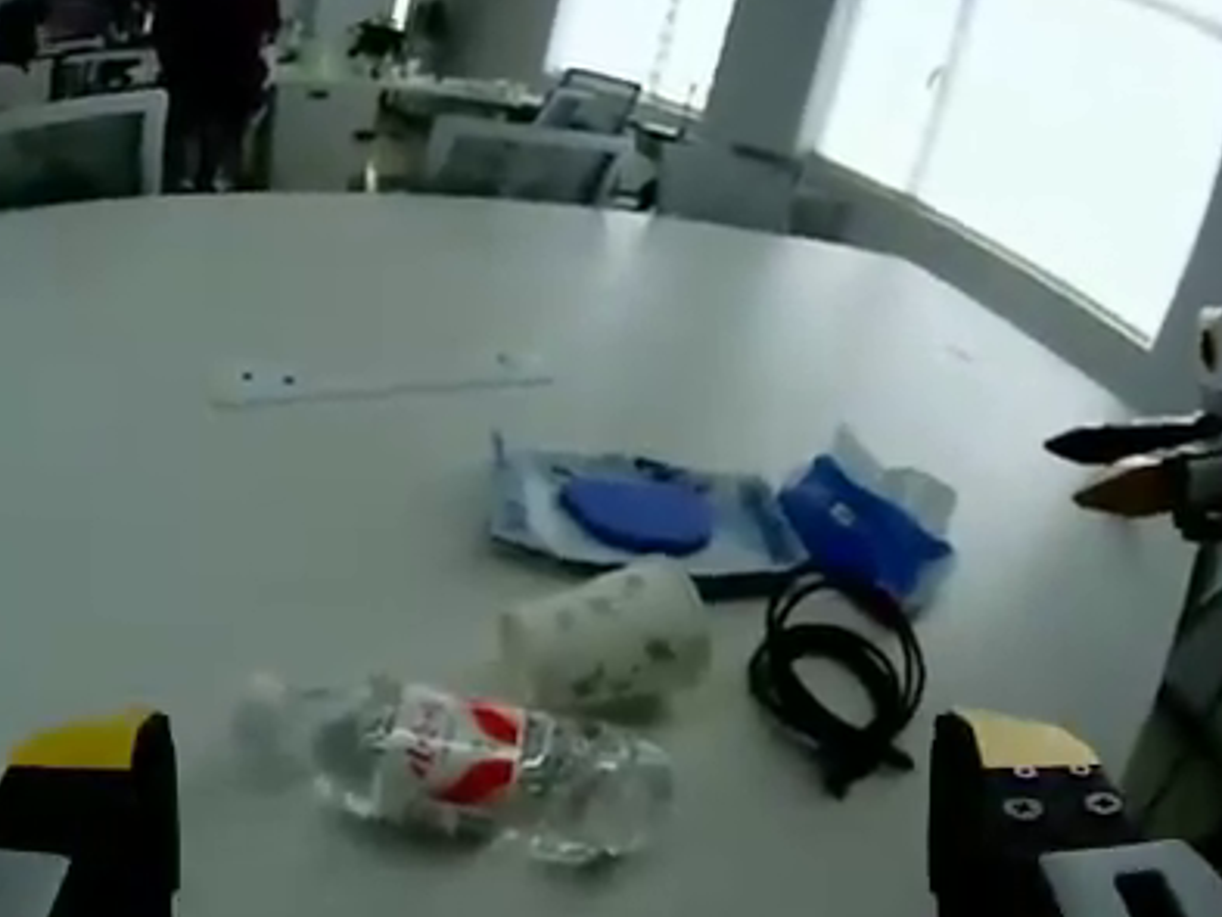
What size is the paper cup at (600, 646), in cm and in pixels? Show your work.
True size ≈ 9.2 cm
Endpoints: (518, 676), (703, 610)
Size in the image = √((703 - 518)² + (676 - 610)²) = 196 px
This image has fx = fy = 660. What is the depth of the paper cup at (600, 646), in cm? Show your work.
Depth = focal length · true size / size in the image = 660 · 9.2 / 196 = 31.0 cm
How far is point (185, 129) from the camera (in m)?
2.21
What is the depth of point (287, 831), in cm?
22.0
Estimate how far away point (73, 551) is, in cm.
30.4
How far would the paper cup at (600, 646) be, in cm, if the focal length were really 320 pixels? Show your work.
Depth = focal length · true size / size in the image = 320 · 9.2 / 196 = 15.0 cm
